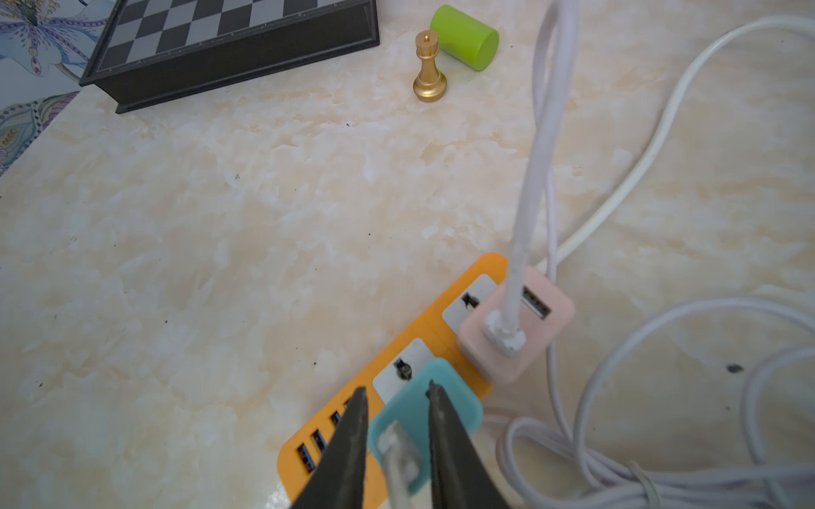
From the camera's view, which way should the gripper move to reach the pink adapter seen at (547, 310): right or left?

Right.

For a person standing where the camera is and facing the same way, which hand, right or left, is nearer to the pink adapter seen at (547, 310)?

Right.

